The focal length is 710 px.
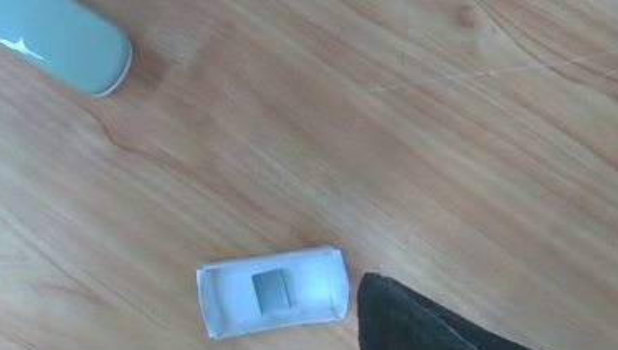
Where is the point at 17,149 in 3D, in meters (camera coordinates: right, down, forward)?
(-0.122, -0.011, 0.283)

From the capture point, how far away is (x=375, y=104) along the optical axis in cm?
30.5

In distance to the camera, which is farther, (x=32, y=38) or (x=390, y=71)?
(x=390, y=71)

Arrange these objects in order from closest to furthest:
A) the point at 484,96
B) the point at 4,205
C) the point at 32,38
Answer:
the point at 32,38, the point at 4,205, the point at 484,96

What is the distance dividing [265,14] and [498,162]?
0.113 metres

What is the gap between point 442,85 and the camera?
309mm

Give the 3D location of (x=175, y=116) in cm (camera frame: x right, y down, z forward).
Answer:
(-5.6, -2.4, 29.3)

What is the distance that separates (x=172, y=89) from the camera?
0.958 ft

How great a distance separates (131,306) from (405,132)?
0.135m

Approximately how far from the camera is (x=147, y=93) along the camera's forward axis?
0.290m

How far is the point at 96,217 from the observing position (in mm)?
290

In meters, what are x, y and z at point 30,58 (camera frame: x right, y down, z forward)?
(-0.100, -0.042, 0.243)

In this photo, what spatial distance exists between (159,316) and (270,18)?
133mm

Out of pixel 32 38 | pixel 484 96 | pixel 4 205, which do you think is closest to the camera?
pixel 32 38

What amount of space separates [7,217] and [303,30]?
0.480 feet

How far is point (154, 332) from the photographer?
296mm

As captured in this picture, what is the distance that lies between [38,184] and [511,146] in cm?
19.6

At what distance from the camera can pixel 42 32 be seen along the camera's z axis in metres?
0.242

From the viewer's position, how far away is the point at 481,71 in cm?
31.1

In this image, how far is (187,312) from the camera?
11.73 inches

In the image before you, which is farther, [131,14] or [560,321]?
[560,321]

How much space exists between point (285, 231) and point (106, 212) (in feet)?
0.248

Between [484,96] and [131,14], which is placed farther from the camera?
[484,96]
